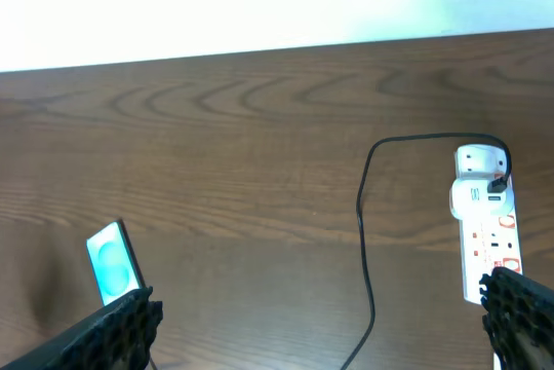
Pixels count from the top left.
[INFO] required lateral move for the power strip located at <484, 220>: right
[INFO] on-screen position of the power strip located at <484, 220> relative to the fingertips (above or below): above
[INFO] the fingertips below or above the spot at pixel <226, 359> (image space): above
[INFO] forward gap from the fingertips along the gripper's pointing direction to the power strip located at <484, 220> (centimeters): 29.2
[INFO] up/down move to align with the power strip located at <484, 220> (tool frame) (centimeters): down: 14.6
